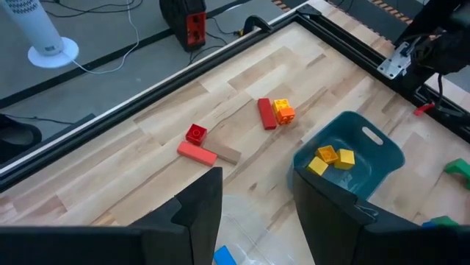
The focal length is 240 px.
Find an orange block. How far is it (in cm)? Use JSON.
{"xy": [189, 151], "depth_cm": 45.8}
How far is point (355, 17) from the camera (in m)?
2.260
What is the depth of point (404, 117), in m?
0.597
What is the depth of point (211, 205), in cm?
7.9
